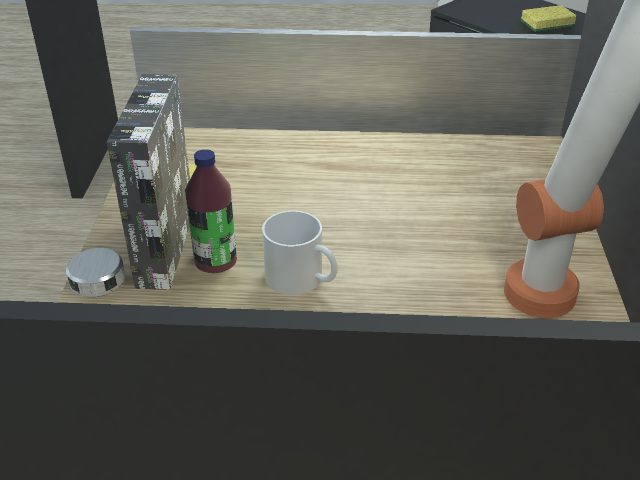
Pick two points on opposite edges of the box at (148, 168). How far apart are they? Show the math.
Actual size ~ 31.6 cm
Edge pixels: (138, 81), (164, 289)
Apparent size = sqrt((164 - 138)**2 + (289 - 81)**2) = 210 px
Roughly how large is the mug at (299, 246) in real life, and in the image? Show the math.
Actual size ~ 12.6 cm
Edge pixels: (297, 211), (302, 293)
Apparent size = sqrt((302 - 297)**2 + (293 - 211)**2) = 82 px
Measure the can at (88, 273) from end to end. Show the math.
Actual size ~ 8.1 cm
Edge pixels: (68, 278), (123, 267)
Apparent size = sqrt((123 - 68)**2 + (278 - 267)**2) = 56 px
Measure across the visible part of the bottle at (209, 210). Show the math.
Actual size ~ 6.5 cm
Edge pixels: (188, 213), (232, 208)
Apparent size = sqrt((232 - 188)**2 + (213 - 208)**2) = 44 px
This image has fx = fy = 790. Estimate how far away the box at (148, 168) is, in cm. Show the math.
Depth = focal length * actual size / apparent size = 790 * 31.6 / 210 = 118.9 cm
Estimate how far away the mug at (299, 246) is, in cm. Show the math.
Depth = focal length * actual size / apparent size = 790 * 12.6 / 82 = 121.4 cm
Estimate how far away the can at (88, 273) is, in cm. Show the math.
Depth = focal length * actual size / apparent size = 790 * 8.1 / 56 = 114.3 cm
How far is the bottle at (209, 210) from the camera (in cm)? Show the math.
Depth = focal length * actual size / apparent size = 790 * 6.5 / 44 = 116.7 cm
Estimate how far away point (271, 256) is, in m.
1.17
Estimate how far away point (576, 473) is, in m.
0.68
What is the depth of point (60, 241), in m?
2.37
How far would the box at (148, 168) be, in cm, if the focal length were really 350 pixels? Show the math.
Depth = focal length * actual size / apparent size = 350 * 31.6 / 210 = 52.7 cm
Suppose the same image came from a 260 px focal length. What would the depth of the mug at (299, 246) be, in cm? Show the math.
Depth = focal length * actual size / apparent size = 260 * 12.6 / 82 = 40.0 cm
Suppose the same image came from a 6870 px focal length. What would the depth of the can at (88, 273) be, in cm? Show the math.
Depth = focal length * actual size / apparent size = 6870 * 8.1 / 56 = 993.7 cm
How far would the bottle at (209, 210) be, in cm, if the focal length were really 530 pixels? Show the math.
Depth = focal length * actual size / apparent size = 530 * 6.5 / 44 = 78.3 cm
